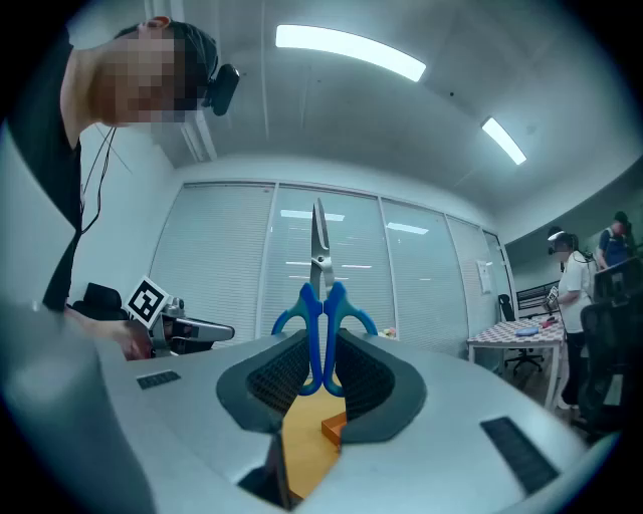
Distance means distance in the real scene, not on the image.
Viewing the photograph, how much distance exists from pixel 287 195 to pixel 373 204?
2.935 ft

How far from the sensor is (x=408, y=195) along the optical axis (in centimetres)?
170.5

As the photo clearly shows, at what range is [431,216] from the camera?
5.527ft

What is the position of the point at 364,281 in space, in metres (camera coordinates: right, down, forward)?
(0.349, 0.211, 1.234)

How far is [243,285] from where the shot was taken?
104.9 centimetres

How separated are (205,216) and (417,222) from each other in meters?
2.230

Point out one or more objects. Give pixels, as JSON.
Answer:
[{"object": "scissors", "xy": [322, 322]}, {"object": "box", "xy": [333, 431]}]

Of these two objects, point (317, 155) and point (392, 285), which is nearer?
point (392, 285)

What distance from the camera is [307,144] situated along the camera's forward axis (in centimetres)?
167.8

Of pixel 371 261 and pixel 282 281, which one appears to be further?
pixel 371 261

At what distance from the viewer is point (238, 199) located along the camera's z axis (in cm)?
128.6

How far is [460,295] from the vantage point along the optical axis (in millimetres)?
1371

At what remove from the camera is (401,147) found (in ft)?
6.567

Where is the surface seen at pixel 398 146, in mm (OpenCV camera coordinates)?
(1232, -1796, 1993)

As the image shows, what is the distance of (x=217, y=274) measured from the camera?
103.5cm

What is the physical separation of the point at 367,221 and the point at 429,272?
2.784 feet

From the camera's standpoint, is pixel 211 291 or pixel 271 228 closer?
pixel 211 291

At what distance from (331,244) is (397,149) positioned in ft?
7.073
